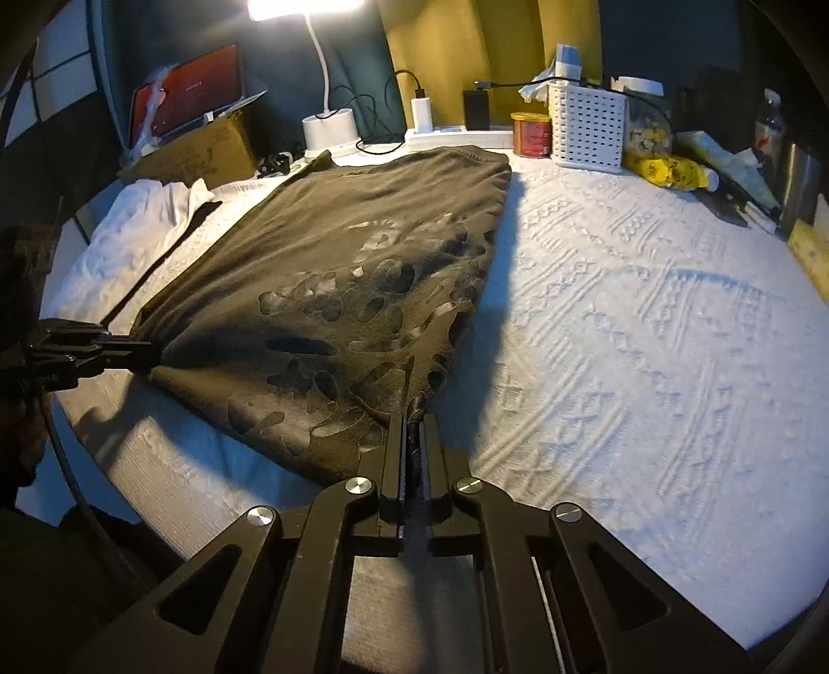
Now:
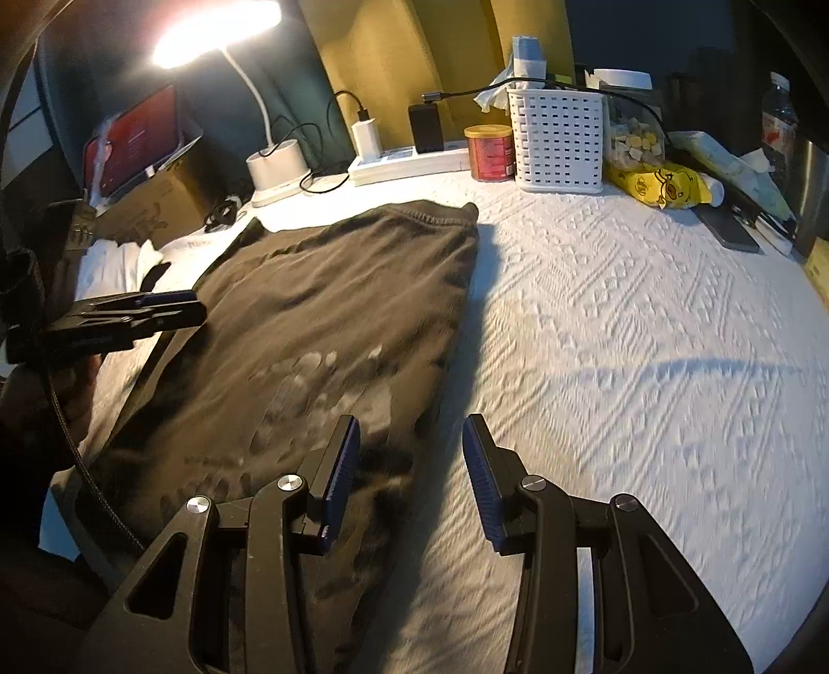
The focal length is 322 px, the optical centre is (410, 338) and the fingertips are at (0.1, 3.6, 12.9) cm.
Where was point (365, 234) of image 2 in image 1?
[428, 162]
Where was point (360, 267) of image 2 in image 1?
[426, 180]
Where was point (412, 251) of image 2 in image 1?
[465, 174]
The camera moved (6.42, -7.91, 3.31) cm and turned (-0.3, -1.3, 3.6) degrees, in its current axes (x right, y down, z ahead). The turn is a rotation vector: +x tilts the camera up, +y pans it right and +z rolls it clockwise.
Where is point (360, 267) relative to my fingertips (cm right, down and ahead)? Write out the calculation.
In image 1: (426, 180)
Lens distortion: small
Without the rotation = (426, 180) rotated by (0.3, 1.3, -3.6) degrees = (423, 177)
Disparity in y = 177 - 267 = -90 px
Pixels from centre = 177 - 338 = -161 px
Depth = (focal length * move down - pixels from centre * move ahead) / disparity = (322 * (-7.91) - (-161) * 3.31) / (-90) = (-2547.02 - (-532.91)) / (-90) = -2014.11 / (-90) = 22.4 cm
Right of the camera ≈ -3.6 cm
Down from the camera ≈ -5.1 cm
From the fingertips = (right, down, depth) - fingertips = (-3.6, -5.1, 22.4) - (0.1, 3.6, 12.9) = (-3.7, -8.7, 9.5) cm
Between the fingers? no
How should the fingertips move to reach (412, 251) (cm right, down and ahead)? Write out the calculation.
In image 1: (465, 174)
Lens distortion: too large to triangulate
Depth by eye ≈ 22.7 cm
Right of the camera ≈ 0.1 cm
Down from the camera ≈ -6.3 cm
From the fingertips = (right, down, depth) - fingertips = (0.1, -6.3, 22.7) - (0.1, 3.6, 12.9) = (0.0, -9.9, 9.8) cm
Between the fingers? no
